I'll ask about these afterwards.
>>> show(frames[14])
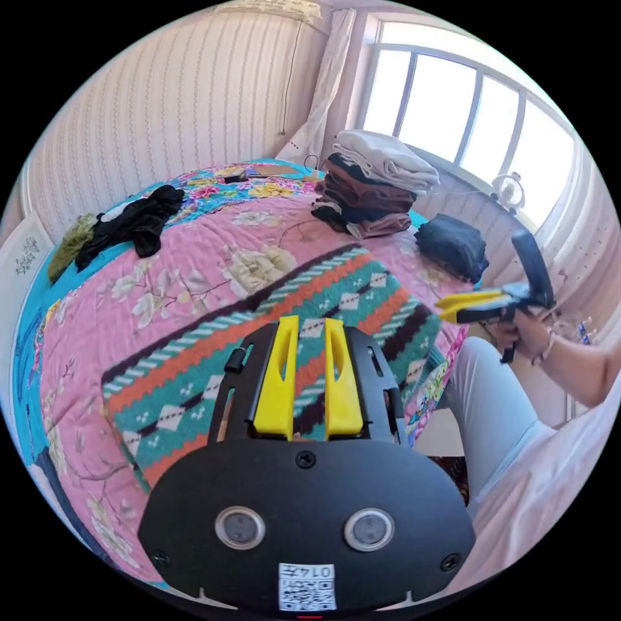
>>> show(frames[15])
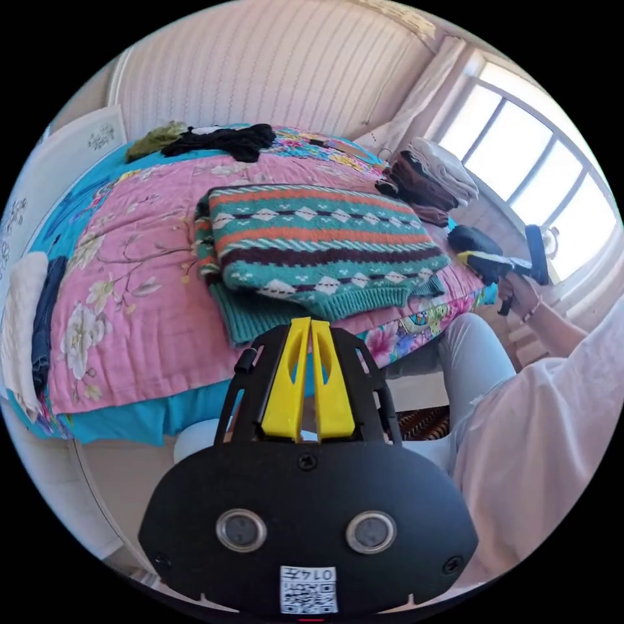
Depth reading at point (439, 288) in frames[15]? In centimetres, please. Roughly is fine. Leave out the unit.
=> 35
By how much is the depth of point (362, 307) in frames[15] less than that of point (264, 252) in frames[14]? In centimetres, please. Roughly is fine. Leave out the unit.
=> 14
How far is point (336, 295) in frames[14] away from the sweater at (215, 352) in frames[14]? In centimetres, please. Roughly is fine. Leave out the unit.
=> 19
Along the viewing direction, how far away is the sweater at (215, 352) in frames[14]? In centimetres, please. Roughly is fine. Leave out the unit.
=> 23
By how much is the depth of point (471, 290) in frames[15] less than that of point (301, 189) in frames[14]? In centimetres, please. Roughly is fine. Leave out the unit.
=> 25
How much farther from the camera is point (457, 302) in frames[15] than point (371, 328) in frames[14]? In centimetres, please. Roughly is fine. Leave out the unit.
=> 18
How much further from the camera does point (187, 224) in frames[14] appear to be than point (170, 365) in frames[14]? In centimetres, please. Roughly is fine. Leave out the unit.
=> 24
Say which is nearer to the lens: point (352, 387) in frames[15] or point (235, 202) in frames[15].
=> point (352, 387) in frames[15]
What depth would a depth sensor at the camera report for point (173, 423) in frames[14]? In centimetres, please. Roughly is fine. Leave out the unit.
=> 16
